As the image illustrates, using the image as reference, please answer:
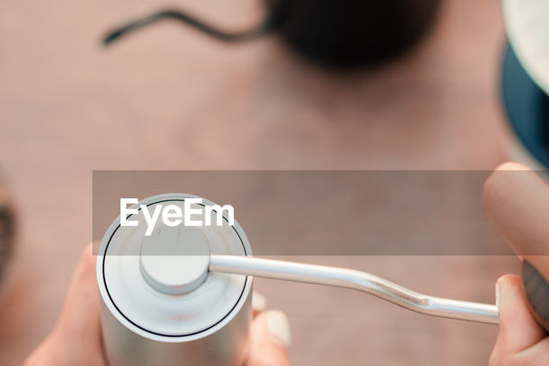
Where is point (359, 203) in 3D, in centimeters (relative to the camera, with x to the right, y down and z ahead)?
(6, 1, 61)

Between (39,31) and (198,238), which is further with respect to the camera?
(39,31)

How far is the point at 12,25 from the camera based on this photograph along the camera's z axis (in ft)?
2.11

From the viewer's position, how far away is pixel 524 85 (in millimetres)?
543

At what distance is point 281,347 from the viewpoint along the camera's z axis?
1.47ft

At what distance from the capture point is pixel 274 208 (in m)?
0.61

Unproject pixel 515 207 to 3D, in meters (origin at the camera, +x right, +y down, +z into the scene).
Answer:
(0.10, 0.01, 0.35)

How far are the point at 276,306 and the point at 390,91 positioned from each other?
0.18 metres

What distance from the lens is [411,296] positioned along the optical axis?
353mm

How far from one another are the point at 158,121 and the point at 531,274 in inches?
13.3

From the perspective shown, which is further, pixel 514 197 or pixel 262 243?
pixel 262 243

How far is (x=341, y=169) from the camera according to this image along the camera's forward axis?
0.62 m

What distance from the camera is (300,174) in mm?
617

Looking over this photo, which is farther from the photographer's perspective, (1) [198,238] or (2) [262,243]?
(2) [262,243]

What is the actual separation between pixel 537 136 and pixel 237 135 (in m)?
0.21

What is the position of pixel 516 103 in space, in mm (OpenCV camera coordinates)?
(152, -50, 543)

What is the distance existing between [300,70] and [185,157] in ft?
0.35

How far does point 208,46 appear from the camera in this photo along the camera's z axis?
0.64m

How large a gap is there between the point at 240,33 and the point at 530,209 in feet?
1.06

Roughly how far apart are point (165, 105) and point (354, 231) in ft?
0.55

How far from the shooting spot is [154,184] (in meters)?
0.61
